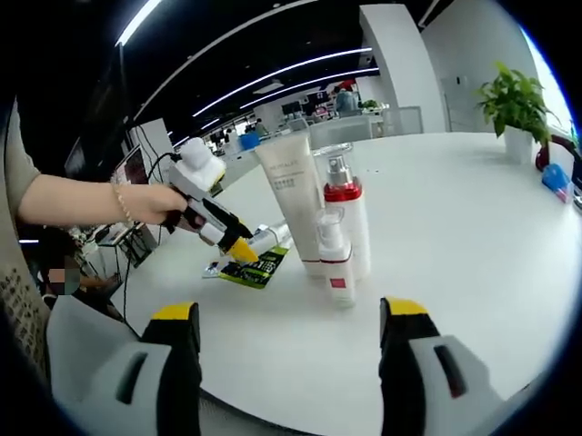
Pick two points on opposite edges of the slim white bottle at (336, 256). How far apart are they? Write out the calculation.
True size ≈ 2.7 cm
Opposite edges: (320, 259), (351, 255)
Size in pixels = √((351 - 320)² + (259 - 255)²) = 31 px
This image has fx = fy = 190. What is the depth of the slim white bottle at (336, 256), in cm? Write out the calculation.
Depth = focal length × true size / size in pixels = 190 × 2.7 / 31 = 16.5 cm
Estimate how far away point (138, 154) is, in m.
0.525
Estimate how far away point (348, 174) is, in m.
0.170
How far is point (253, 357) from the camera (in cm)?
17.1
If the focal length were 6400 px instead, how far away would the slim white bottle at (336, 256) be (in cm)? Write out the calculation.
Depth = focal length × true size / size in pixels = 6400 × 2.7 / 31 = 557.4 cm
